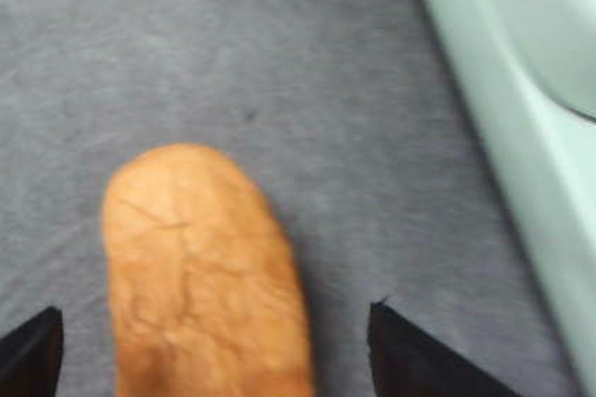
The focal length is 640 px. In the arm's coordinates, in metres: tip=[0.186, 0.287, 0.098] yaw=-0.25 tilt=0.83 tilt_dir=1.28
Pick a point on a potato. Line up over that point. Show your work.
Potato: at (206, 319)
Where the gripper would land: (212, 351)
Offset right in the image ≈ -0.002 m
Offset up in the image ≈ 0.007 m
Image right, in the arm's axes = (cos(yaw), sin(yaw)) = (cos(-0.25), sin(-0.25)) = (0.969, -0.247)
Image up, in the arm's axes = (-sin(yaw), cos(yaw)) = (0.247, 0.969)
Move = offset right × image right + offset up × image up = -0.002 × (0.969, -0.247) + 0.007 × (0.247, 0.969) = (0.000, 0.007) m
New position = tip + move = (0.186, 0.287) + (0.000, 0.007) = (0.186, 0.294) m
Distance to move = √(0.000² + 0.007²) = 0.007 m
Lined up to begin with (within 0.02 m)? 0.007 < 0.02, so yes
